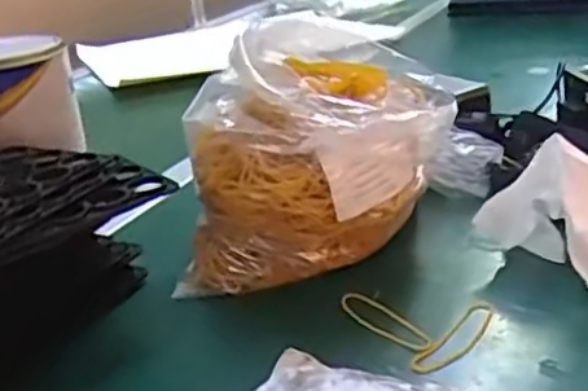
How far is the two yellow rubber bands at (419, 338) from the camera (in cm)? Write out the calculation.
Opposite edges: (340, 306), (494, 317)
True span ~ 9.7 cm
Apparent span = sqrt((494 - 340)**2 + (317 - 306)**2) = 154 px
Focal length ~ 760 px
Depth = focal length * true span / apparent span = 760 * 9.7 / 154 = 47.9 cm
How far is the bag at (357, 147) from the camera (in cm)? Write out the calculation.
Opposite edges: (190, 157), (500, 157)
True span ~ 23.7 cm
Apparent span = 500 - 190 = 310 px
Depth = focal length * true span / apparent span = 760 * 23.7 / 310 = 58.1 cm
